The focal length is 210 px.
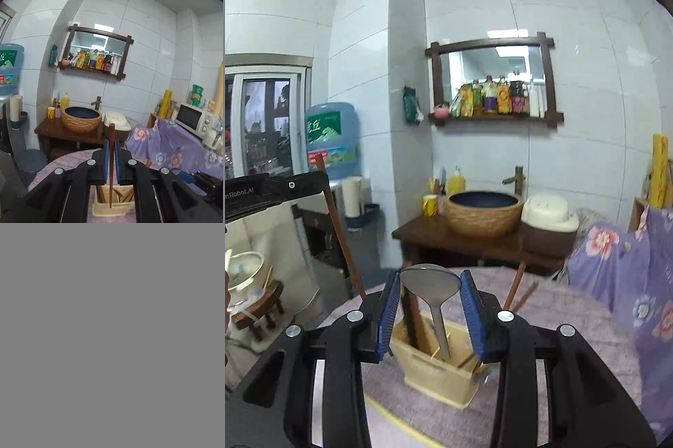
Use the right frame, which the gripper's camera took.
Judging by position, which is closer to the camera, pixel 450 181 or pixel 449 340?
pixel 449 340

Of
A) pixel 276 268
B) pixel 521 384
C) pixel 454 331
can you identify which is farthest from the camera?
pixel 276 268

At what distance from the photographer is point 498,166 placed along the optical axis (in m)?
1.162

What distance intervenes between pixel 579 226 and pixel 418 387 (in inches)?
33.70

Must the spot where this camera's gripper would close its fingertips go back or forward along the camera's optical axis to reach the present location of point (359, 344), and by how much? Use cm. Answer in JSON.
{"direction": "back", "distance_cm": 6.7}

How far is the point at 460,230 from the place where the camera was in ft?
3.050

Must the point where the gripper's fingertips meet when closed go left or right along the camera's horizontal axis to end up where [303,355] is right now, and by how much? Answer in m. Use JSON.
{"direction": "left", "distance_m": 0.038}

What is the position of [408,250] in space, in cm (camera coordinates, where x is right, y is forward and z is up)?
(-22.3, 113.4, -14.6)

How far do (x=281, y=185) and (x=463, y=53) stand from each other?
134.4cm

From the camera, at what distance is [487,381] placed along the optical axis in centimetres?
31.7

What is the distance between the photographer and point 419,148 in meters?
1.150

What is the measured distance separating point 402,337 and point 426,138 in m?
1.135

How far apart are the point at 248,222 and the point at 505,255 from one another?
1.189 m

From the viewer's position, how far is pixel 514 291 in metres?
0.240

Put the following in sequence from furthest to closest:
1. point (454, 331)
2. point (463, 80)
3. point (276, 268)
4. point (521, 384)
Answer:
point (463, 80) > point (276, 268) > point (454, 331) > point (521, 384)

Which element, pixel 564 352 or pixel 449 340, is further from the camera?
pixel 449 340

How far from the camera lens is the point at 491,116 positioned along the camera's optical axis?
993 mm

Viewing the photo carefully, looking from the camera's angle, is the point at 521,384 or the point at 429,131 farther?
the point at 429,131

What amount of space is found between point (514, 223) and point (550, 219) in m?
0.236

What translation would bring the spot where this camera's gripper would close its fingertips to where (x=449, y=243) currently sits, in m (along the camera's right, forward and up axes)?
(0.016, 0.770, -0.045)

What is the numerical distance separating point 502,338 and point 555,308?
0.527m

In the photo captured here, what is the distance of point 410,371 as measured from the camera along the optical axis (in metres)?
0.285

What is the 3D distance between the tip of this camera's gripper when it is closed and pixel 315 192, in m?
0.121

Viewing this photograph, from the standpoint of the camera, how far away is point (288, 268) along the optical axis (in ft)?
2.996

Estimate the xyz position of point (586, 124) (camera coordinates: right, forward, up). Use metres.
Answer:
(0.755, 0.873, 0.525)

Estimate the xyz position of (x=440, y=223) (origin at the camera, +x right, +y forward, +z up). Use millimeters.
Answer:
(-45, 1102, 1)

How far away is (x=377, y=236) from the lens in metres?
1.154
